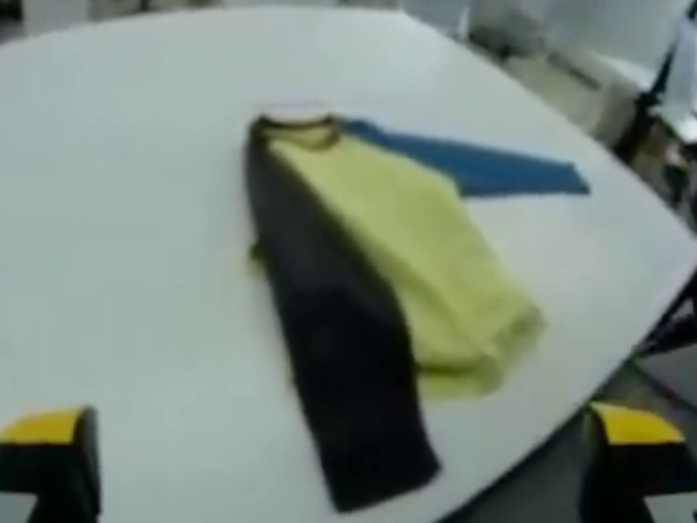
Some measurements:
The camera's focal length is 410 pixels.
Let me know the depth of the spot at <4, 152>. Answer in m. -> Approximately 0.420 m.
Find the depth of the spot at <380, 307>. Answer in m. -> 0.359 m or so.
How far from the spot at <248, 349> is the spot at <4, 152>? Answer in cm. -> Approximately 47.2 cm.
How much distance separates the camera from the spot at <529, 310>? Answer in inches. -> The camera is 15.4 in from the spot at <529, 310>.
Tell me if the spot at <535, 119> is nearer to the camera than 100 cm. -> yes
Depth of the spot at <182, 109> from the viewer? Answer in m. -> Maybe 0.555 m.
